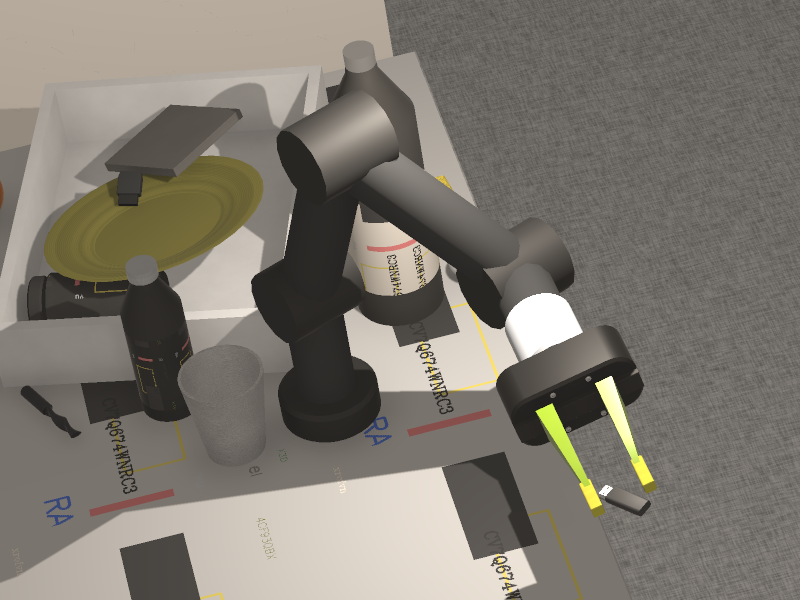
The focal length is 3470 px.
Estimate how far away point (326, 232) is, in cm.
313.3
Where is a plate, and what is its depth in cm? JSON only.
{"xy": [157, 220], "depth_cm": 353.8}
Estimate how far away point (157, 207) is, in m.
3.562
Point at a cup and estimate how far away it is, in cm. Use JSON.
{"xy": [226, 402], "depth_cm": 326.6}
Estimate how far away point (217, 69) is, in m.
4.118
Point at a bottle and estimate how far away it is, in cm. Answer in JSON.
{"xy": [155, 339], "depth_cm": 332.8}
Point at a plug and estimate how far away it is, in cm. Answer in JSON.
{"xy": [129, 187], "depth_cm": 357.7}
